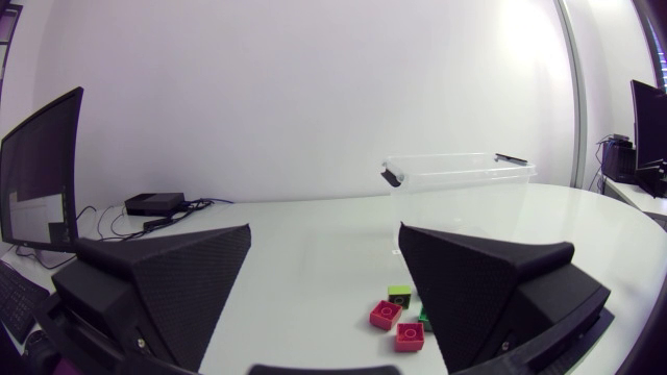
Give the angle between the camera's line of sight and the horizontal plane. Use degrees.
15
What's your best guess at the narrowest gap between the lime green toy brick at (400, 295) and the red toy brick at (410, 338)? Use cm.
5.0
